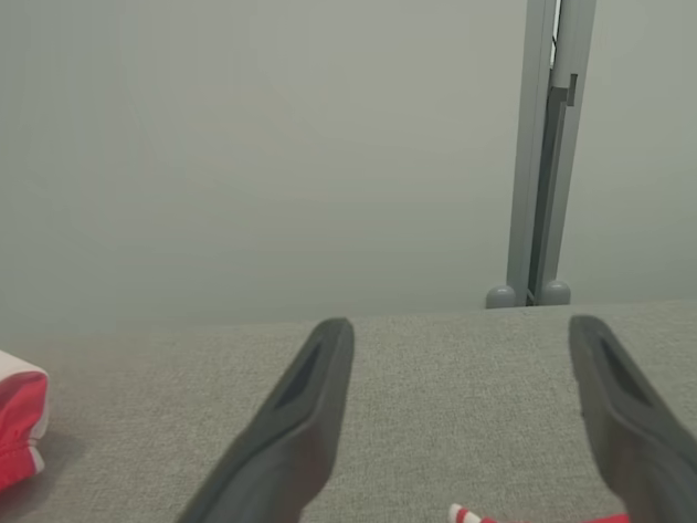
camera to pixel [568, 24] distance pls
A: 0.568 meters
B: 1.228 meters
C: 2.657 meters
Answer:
A
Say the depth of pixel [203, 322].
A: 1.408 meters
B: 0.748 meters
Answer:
B
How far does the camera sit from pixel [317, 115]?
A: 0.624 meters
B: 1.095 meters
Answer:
A
